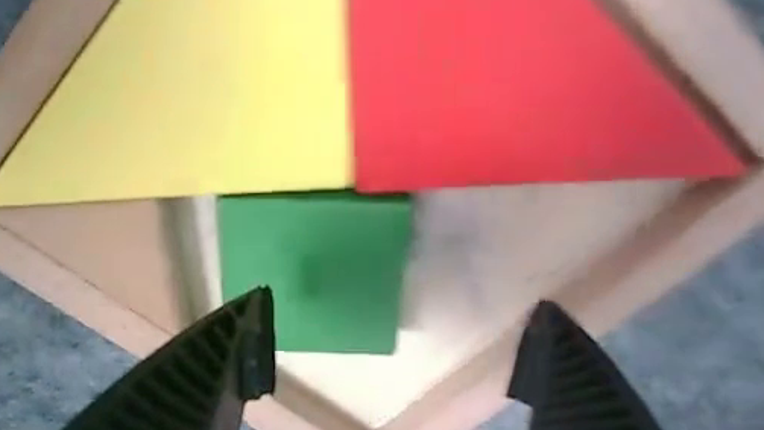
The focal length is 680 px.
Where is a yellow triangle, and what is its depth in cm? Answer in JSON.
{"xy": [207, 87], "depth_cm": 11.5}
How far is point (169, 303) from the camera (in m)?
0.138
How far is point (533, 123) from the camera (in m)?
0.117
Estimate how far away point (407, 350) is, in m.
0.152
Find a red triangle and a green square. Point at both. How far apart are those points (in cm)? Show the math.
Red triangle: at (494, 75), depth ≈ 11.3 cm
Green square: at (328, 251), depth ≈ 12.9 cm
Difference in the image plane ≈ 4.1 cm
Depth difference = 12.9 - 11.3 = 1.6 cm
Total distance = √(difference in the image plane² + depth difference²) = √(4.1² + 1.6²) = 4.4 cm
